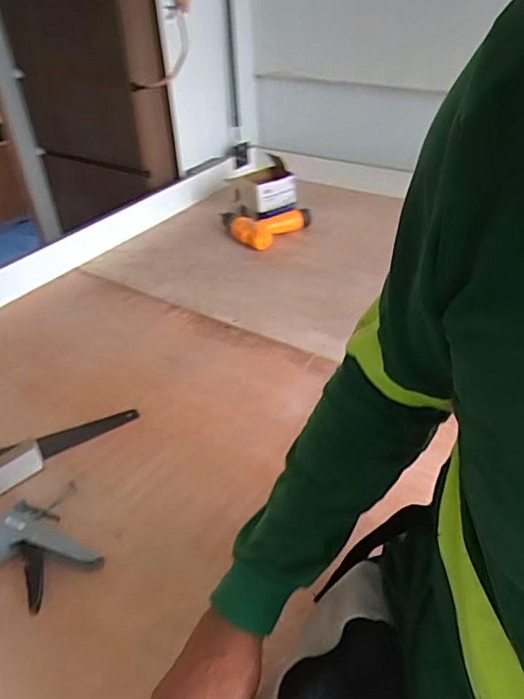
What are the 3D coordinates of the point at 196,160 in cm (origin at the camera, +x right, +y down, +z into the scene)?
(-20.7, -59.7, 170.8)

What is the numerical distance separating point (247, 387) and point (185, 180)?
0.763 meters

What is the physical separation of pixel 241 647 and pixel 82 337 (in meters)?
0.754

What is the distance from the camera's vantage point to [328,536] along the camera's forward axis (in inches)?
16.89

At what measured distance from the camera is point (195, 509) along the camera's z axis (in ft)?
2.323

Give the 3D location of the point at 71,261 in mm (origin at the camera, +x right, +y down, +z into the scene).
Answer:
(-429, -198, 1209)

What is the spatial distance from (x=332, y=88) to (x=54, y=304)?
1.129m

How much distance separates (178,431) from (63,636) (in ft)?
1.079

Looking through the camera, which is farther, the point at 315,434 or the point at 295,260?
the point at 295,260

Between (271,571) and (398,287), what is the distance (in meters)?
0.243

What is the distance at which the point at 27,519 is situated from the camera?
0.670 m

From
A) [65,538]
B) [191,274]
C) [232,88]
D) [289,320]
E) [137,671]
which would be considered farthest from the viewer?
[232,88]

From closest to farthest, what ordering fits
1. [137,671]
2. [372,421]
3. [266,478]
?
1. [372,421]
2. [137,671]
3. [266,478]

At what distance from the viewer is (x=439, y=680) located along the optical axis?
34.2cm

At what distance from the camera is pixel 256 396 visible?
88.2 cm

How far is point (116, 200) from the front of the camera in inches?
61.02

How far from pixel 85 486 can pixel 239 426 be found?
0.793 ft

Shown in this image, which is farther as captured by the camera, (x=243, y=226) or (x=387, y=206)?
(x=387, y=206)

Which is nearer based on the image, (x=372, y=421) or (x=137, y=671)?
(x=372, y=421)

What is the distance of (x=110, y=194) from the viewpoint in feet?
4.979

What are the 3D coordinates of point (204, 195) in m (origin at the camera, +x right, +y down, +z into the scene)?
(-0.158, -0.423, 1.487)

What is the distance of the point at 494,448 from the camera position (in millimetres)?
233

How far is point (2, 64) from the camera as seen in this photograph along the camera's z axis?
4.717 ft
